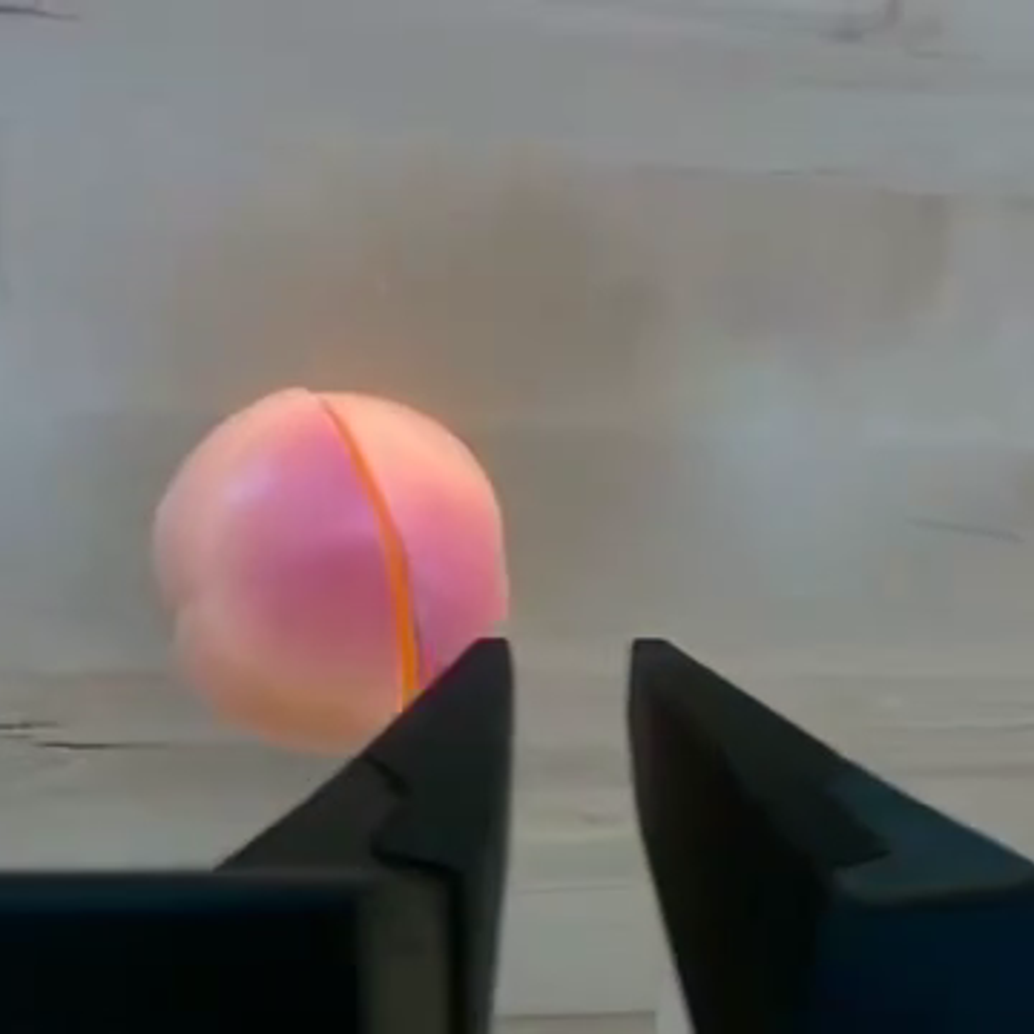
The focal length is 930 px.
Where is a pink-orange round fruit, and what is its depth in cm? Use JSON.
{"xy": [331, 555], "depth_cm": 12.0}
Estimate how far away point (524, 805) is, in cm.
19.0
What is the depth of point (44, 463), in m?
0.156
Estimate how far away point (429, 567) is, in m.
0.123
